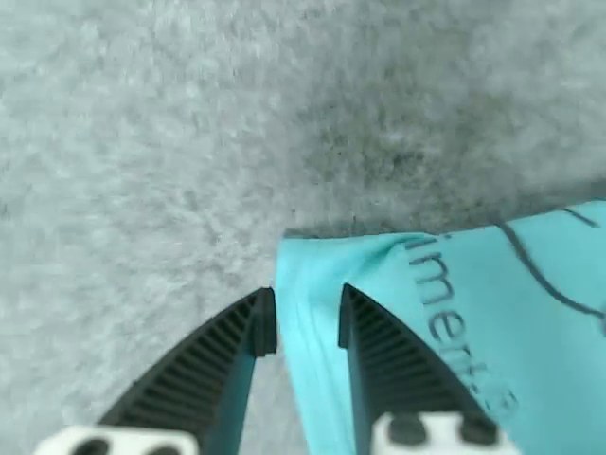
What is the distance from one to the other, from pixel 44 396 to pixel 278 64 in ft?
0.607

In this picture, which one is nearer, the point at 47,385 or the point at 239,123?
the point at 239,123

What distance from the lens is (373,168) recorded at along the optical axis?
0.172 m

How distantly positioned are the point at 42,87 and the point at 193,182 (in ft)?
0.252

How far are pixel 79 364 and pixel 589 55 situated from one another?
0.812ft

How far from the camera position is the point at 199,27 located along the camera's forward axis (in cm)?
17.2

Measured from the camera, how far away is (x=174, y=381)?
91 millimetres

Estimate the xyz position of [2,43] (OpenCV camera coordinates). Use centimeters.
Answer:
(-12.9, -8.0, 18.3)

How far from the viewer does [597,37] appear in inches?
6.17

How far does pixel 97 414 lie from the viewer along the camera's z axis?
20.0 centimetres

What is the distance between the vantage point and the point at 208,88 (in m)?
0.175

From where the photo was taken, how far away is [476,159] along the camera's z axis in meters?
0.167

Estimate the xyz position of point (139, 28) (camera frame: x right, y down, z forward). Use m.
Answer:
(-0.066, -0.082, 0.175)

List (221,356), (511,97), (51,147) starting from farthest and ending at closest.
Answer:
(51,147), (511,97), (221,356)

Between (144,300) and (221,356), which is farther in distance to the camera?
(144,300)

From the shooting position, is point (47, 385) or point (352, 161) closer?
point (352, 161)

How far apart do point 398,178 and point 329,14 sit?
0.069 meters

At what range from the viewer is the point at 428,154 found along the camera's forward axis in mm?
169

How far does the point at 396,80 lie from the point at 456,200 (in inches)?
2.08

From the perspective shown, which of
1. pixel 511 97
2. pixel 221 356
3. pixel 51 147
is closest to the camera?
pixel 221 356

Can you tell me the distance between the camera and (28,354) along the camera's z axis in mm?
200

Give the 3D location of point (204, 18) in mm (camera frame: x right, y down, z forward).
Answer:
(-39, -84, 172)

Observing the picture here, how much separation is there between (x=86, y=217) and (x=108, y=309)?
42mm
